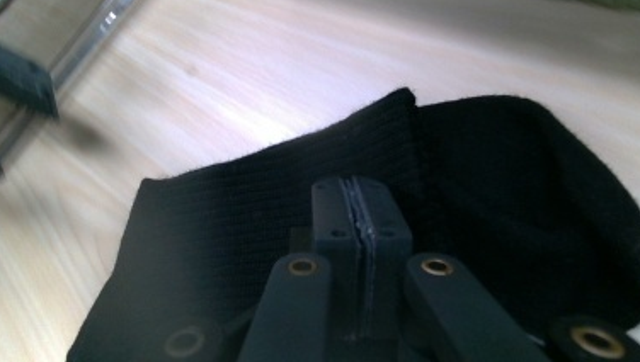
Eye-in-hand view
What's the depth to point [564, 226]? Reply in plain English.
From the viewpoint of this photo, point [564, 226] is 0.078 m away.
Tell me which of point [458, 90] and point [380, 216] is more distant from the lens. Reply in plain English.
In terms of distance to the camera, between point [458, 90] and point [380, 216] the larger belongs to point [458, 90].
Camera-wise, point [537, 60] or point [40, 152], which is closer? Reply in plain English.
Between point [40, 152] and point [537, 60], the nearer to the camera turns out to be point [537, 60].
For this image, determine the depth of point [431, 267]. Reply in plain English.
As far as I can tell, point [431, 267] is 0.070 m from the camera.
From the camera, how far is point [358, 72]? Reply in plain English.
The distance from the camera to point [358, 72] comes out to 0.137 m.
